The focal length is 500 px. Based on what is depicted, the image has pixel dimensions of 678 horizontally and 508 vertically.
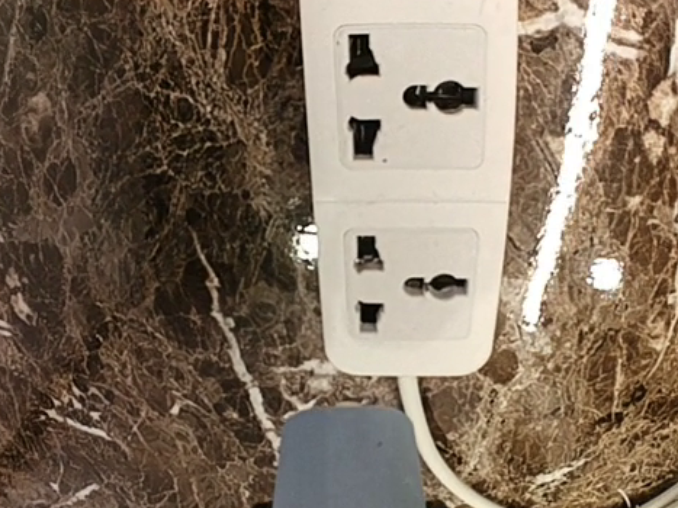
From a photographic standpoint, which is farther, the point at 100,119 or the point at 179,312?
the point at 179,312

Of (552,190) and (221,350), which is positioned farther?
(221,350)

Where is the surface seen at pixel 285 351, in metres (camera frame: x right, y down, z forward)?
(-0.020, 0.036, 0.183)

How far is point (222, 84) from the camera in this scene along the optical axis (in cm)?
14.0

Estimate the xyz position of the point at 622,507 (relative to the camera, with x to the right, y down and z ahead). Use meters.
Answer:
(0.153, 0.136, 0.215)

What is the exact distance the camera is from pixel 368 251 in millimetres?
127

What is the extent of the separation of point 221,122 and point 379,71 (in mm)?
59

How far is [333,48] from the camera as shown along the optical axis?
0.105 m

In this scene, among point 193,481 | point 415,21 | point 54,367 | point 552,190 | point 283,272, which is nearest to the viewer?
point 415,21

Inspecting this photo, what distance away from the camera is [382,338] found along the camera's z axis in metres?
0.138

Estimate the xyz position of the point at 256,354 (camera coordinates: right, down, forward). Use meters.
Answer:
(-0.031, 0.038, 0.185)

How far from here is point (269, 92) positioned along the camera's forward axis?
14.0cm

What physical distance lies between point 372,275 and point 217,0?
0.296 ft

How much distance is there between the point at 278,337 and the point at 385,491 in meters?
0.109

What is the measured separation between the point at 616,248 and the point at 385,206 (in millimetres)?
88

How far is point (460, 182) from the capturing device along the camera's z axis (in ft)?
0.380

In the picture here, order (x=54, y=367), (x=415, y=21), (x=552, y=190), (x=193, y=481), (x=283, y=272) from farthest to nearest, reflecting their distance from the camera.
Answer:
(x=193, y=481), (x=54, y=367), (x=283, y=272), (x=552, y=190), (x=415, y=21)

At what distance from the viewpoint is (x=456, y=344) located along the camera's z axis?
0.137 metres

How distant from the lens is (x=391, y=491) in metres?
0.075

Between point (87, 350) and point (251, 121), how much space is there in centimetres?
12.6

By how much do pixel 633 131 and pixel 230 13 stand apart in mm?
126

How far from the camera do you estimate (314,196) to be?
12.2 centimetres
